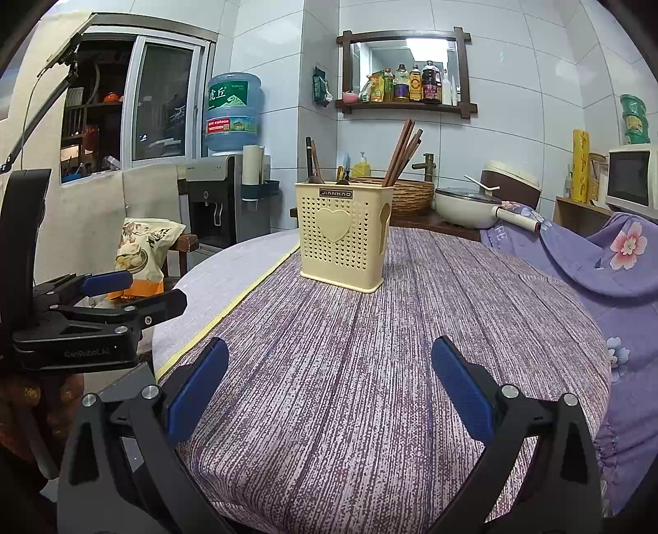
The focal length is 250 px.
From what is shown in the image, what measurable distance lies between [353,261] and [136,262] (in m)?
0.524

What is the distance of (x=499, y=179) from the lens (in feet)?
2.784

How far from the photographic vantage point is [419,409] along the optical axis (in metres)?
0.177

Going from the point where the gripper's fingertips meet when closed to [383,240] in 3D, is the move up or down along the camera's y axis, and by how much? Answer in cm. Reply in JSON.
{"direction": "up", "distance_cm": 7.3}

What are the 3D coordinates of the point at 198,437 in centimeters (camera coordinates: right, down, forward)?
(-10.0, 13.2, 14.2)

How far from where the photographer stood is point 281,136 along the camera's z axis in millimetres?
1077

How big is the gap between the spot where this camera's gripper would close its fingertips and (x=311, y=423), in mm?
97

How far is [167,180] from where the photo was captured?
988 millimetres

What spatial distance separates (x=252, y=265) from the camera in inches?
18.54

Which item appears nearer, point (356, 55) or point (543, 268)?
point (543, 268)

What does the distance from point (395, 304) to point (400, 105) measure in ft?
3.871

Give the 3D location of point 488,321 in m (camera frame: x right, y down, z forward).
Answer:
(0.219, 0.077, 0.291)

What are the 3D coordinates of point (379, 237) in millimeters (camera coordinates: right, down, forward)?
(72, -39, 352)

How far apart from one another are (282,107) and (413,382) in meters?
1.218

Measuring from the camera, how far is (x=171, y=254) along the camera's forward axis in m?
0.660

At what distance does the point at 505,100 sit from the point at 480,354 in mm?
1367

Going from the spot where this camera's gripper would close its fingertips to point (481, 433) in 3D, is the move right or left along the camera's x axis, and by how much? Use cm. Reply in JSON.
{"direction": "right", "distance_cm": 4.8}

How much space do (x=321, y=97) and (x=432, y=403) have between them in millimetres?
1283

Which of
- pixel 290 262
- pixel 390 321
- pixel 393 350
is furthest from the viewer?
pixel 290 262

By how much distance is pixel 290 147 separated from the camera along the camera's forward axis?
42.46 inches

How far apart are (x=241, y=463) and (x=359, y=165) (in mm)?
1374

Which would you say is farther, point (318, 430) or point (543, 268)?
point (543, 268)

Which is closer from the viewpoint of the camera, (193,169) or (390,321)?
(390,321)

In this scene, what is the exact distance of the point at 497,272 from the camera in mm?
441

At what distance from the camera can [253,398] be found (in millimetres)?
189

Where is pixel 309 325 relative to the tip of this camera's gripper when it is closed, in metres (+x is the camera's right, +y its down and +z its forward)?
(-0.024, 0.037, 0.168)

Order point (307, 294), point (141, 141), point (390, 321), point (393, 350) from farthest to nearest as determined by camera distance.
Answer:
point (141, 141), point (307, 294), point (390, 321), point (393, 350)
